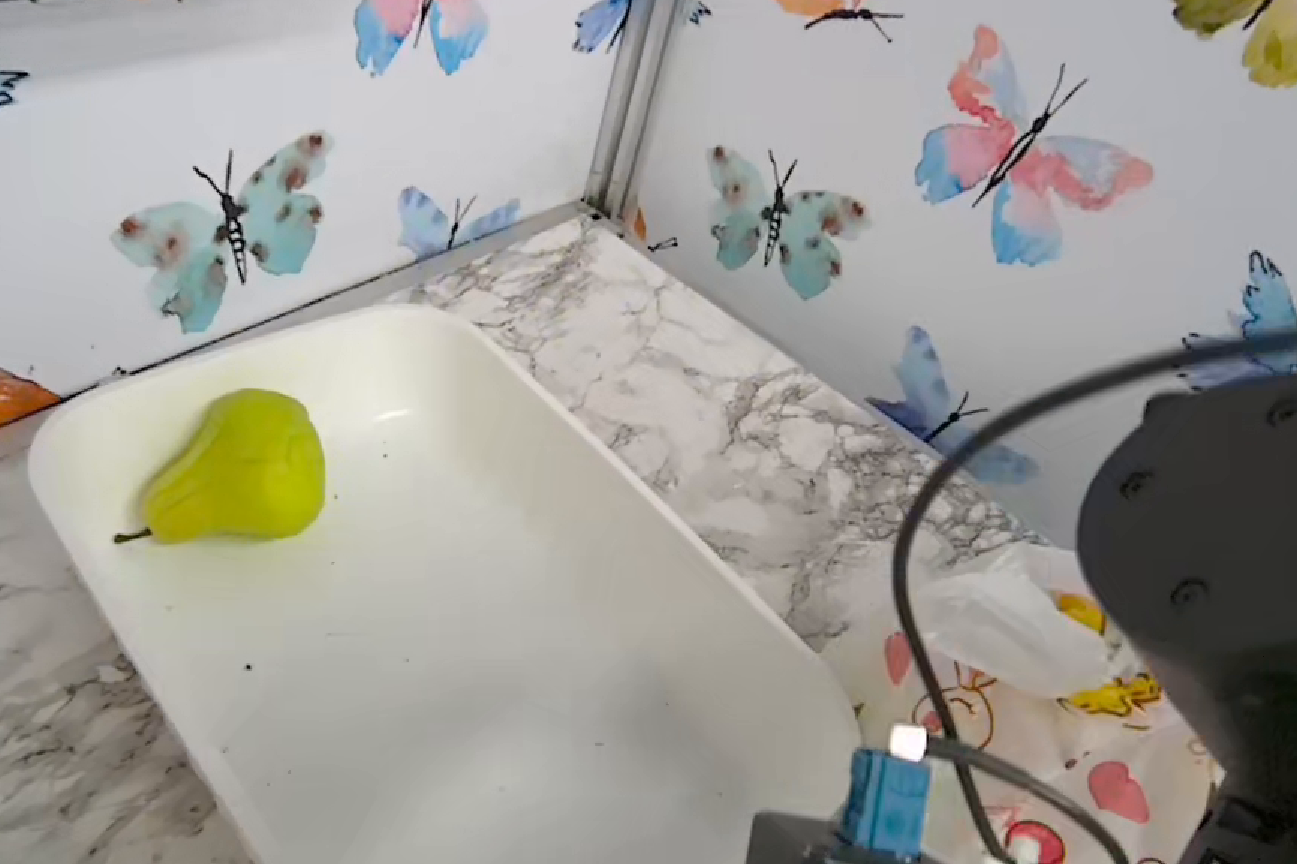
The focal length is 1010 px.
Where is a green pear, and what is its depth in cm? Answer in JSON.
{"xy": [235, 481], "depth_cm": 48.1}
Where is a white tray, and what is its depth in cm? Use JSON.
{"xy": [486, 700], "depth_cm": 49.6}
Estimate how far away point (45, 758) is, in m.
0.423
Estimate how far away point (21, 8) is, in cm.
45.9
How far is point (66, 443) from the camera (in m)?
0.462
